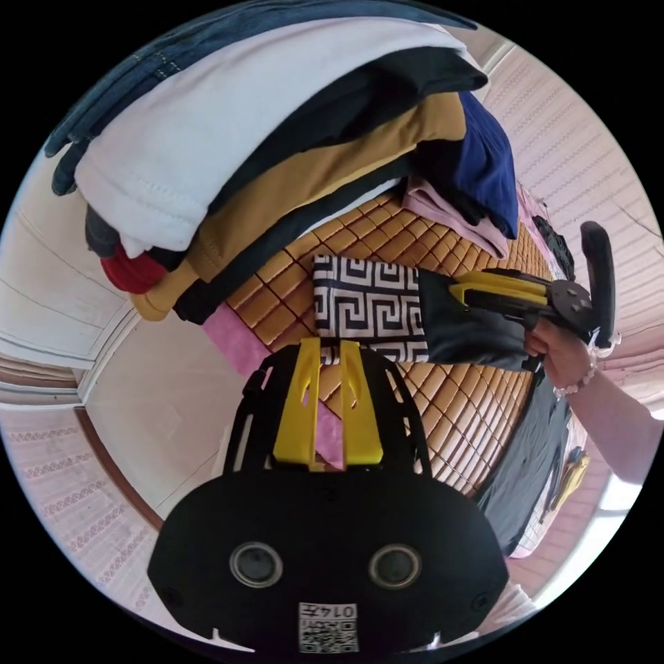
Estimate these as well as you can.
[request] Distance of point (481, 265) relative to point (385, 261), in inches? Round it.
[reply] 11
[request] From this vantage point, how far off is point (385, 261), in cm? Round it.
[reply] 30
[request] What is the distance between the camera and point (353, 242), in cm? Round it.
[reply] 29
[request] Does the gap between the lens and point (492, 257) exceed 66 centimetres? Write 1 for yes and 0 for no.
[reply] 0
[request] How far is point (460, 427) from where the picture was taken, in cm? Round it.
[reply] 28
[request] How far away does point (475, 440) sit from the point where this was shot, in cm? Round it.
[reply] 29
